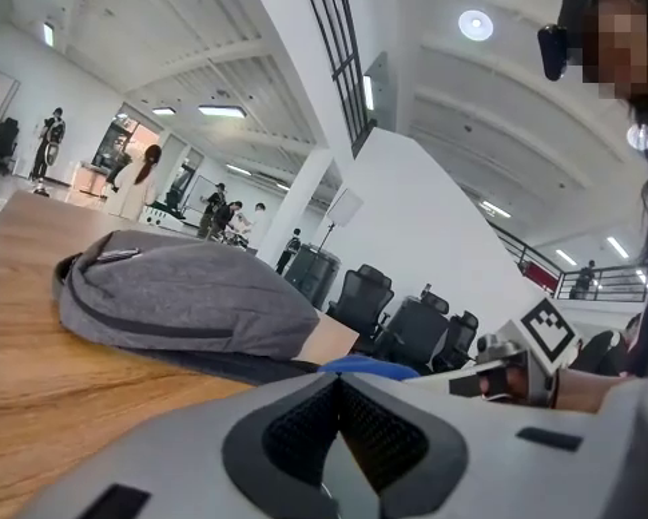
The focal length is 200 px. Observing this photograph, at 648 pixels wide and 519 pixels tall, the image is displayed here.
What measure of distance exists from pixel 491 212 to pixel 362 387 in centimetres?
639.6

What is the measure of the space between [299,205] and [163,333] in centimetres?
258.4

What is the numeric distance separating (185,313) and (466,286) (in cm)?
334.1

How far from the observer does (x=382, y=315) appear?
2693 millimetres

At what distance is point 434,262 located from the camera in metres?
2.76

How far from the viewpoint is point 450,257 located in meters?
2.72

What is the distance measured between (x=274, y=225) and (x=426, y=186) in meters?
2.46

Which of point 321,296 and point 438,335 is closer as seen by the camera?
point 438,335

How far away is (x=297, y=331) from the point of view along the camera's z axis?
0.36 m

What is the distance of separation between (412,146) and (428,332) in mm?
3090

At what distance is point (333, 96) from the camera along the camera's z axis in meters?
2.16

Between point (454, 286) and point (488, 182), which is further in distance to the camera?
point (488, 182)

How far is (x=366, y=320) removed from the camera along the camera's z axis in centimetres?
231.7

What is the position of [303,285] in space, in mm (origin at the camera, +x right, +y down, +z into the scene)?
(-254, 328, 2524)

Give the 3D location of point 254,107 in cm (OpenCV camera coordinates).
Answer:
(-108.0, -232.6, 265.3)

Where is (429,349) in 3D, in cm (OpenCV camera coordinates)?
(115.9, 99.1, 192.8)

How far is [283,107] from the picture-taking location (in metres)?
2.45

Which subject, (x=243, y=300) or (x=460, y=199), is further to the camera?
(x=460, y=199)

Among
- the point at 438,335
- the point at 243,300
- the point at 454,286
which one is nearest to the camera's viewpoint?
the point at 243,300

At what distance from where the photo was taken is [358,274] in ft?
7.42

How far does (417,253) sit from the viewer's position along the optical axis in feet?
9.33

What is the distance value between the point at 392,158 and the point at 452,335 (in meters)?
2.93

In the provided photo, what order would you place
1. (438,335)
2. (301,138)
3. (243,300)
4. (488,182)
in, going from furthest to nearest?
(488,182) > (301,138) > (438,335) > (243,300)
